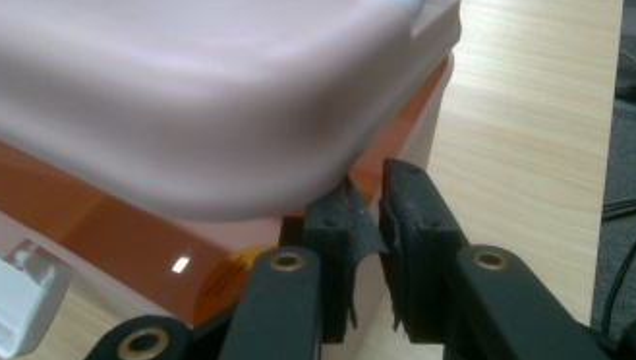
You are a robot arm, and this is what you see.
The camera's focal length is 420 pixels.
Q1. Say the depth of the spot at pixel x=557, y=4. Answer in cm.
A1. 42.1 centimetres

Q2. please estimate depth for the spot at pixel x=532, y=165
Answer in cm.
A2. 29.5 centimetres

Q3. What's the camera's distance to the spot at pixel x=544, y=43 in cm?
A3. 38.2 centimetres

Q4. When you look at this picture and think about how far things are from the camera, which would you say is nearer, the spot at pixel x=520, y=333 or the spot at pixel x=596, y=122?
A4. the spot at pixel x=520, y=333

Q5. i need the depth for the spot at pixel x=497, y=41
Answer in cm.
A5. 38.9 centimetres

